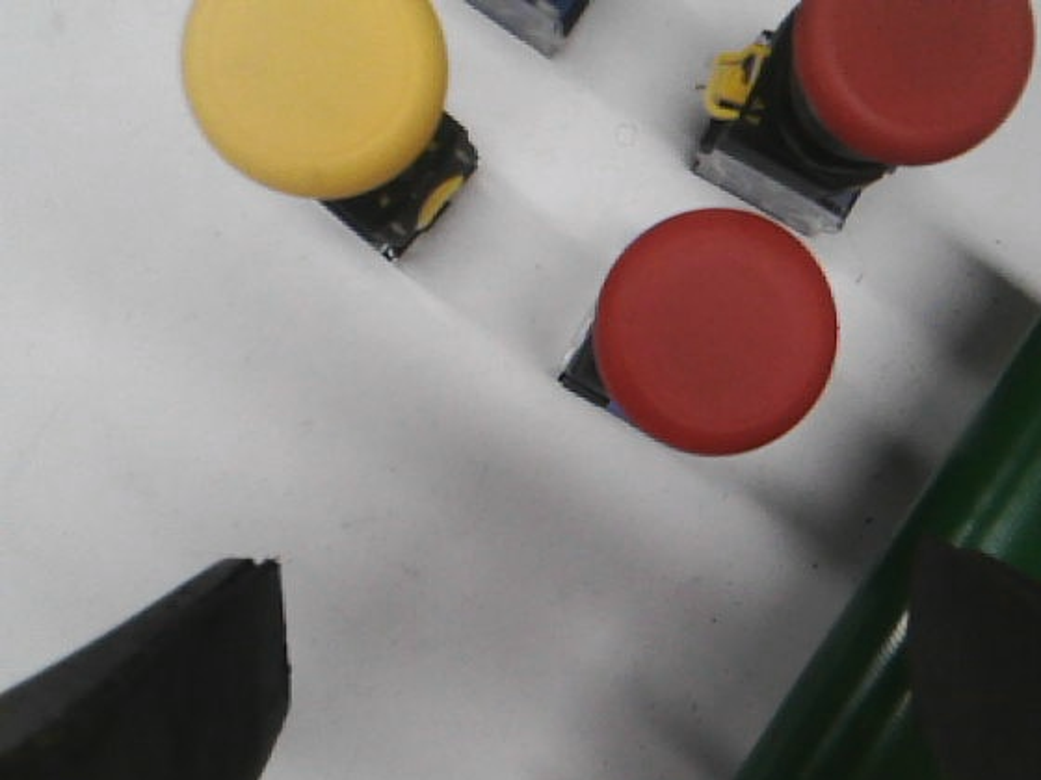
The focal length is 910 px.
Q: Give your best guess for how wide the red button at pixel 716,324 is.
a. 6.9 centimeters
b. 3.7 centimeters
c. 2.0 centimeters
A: b
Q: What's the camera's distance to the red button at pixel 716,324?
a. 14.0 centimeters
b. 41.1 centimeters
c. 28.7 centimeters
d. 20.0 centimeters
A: a
